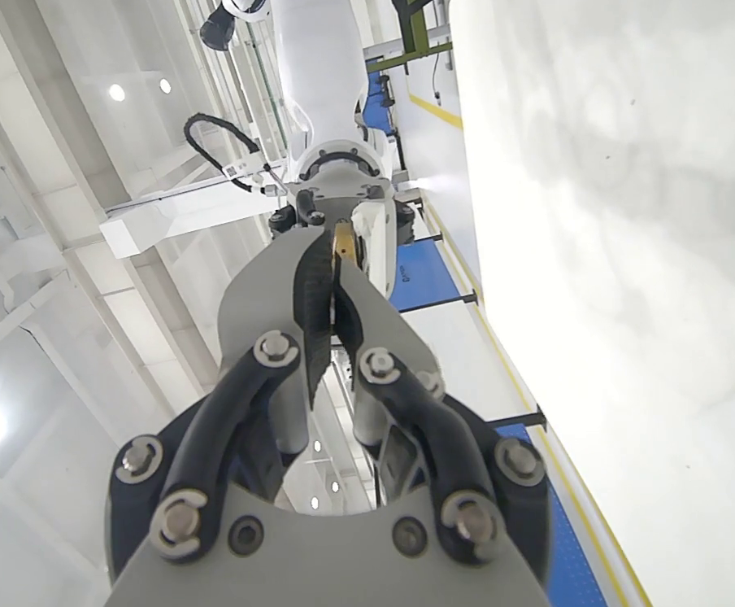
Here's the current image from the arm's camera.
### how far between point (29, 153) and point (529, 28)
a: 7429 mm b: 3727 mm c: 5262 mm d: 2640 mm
b: 3727 mm

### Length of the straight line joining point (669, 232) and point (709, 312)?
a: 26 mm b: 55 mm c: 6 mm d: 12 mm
b: 55 mm

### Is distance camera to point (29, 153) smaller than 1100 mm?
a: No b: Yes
a: No

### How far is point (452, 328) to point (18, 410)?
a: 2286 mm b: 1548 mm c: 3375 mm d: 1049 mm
c: 3375 mm

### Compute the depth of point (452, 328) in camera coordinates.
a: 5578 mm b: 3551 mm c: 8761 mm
b: 3551 mm

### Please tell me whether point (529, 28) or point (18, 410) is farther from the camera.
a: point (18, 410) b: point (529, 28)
a: point (18, 410)

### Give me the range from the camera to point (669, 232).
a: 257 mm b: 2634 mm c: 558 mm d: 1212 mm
a: 257 mm

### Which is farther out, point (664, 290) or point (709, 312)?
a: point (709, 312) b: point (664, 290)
b: point (664, 290)

